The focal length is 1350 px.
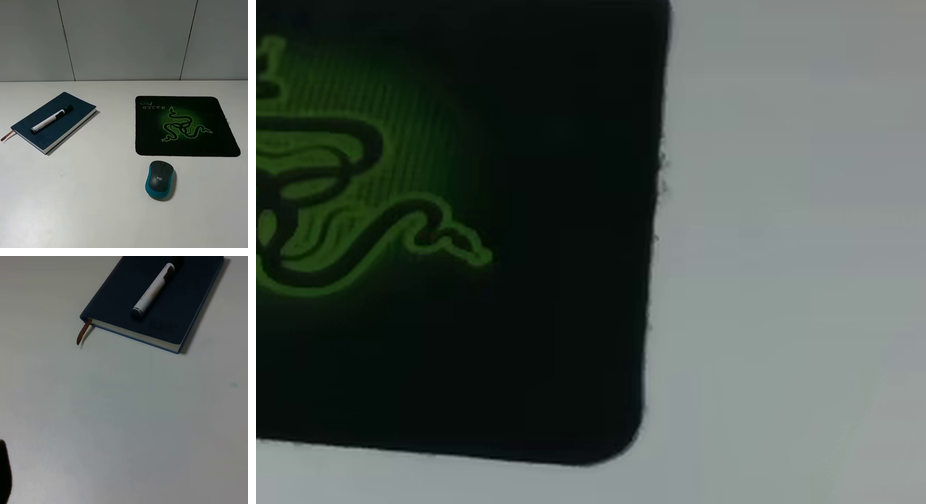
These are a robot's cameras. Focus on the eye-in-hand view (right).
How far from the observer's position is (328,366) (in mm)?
446

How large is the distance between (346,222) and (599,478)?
0.140m

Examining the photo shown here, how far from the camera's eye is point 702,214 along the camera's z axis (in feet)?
1.636

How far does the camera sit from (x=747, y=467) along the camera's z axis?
0.427 meters

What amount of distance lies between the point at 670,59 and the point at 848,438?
0.188 meters

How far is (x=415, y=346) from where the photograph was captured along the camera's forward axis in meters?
0.453

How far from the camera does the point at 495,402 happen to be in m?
0.439

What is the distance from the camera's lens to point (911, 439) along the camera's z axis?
43.6cm

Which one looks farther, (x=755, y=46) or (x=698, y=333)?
(x=755, y=46)

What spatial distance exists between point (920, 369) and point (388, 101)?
0.743 ft

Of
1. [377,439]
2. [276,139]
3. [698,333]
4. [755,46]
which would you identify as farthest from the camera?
[755,46]

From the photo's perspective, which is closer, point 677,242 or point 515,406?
point 515,406

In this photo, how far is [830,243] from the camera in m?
0.491

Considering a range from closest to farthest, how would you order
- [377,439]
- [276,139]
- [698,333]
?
[377,439] < [698,333] < [276,139]

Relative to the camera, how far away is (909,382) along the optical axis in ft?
1.480

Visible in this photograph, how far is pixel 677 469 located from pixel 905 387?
0.083m

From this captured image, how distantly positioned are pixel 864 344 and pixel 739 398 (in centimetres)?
4.9

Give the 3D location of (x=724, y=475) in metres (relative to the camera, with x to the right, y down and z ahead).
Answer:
(0.042, 0.070, 0.425)

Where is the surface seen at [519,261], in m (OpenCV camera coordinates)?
(-0.025, 0.003, 0.480)

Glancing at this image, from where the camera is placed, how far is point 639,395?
1.456ft

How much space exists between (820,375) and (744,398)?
0.027 metres

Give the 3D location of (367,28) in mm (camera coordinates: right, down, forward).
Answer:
(-92, -92, 562)

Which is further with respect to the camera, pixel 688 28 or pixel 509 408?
pixel 688 28
